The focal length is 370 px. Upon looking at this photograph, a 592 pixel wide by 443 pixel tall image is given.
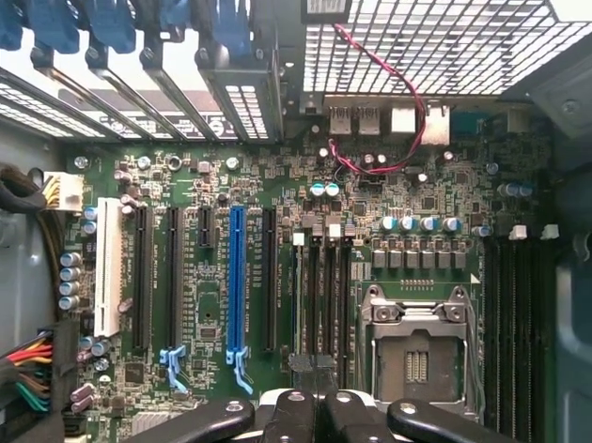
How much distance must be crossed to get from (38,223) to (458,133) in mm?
274

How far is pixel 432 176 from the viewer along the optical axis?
0.799ft

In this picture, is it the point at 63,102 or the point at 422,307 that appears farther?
the point at 422,307

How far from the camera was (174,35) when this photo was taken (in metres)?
0.13

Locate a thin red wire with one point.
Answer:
(423,112)

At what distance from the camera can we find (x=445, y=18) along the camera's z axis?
13.5 centimetres

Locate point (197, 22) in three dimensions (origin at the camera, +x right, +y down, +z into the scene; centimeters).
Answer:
(-3.5, -7.1, 13.0)

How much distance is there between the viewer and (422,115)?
0.21m

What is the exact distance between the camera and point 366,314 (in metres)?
0.24

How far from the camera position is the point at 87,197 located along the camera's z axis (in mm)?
242

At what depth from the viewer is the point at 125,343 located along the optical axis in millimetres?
239

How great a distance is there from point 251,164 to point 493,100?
0.15 m

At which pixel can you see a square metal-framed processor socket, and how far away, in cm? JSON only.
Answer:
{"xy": [414, 347], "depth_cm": 23.6}

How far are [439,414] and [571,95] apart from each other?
0.560 ft

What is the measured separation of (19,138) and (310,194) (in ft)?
0.57

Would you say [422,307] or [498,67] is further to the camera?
[422,307]

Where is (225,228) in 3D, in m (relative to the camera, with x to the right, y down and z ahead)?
(-0.046, 0.005, 0.242)

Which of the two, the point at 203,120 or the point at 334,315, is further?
the point at 334,315

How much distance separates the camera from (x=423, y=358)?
237mm
